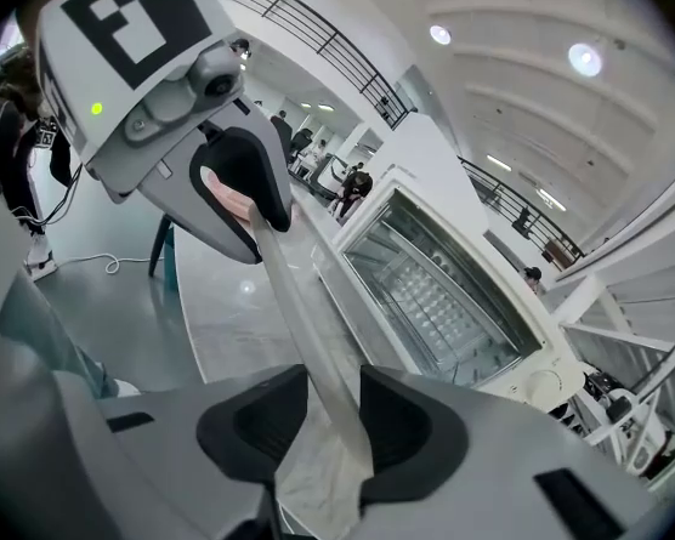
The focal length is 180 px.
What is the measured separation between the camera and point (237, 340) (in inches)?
7.84

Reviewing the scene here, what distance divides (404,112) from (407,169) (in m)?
2.249

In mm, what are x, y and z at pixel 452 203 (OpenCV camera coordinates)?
(2141, -1262, 3016)

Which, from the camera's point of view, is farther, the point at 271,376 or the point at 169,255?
the point at 169,255

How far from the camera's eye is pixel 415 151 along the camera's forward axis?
3481mm

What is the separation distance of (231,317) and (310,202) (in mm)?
746

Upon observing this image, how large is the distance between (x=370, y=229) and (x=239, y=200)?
1.004 feet

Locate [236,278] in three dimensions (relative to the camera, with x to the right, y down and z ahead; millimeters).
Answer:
(-158, 13, 265)

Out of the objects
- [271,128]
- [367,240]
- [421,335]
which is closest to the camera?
[271,128]

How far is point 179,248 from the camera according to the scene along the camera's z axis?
22.7 cm

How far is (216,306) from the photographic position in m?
0.211

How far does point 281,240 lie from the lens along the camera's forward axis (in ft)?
1.391

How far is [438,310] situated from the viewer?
0.425 meters

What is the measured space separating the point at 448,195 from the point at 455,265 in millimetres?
3689

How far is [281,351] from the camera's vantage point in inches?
8.88

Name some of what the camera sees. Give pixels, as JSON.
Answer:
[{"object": "toaster oven", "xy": [435, 284]}]

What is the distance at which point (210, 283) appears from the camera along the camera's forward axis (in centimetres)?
22.7

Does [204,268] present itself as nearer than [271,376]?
No
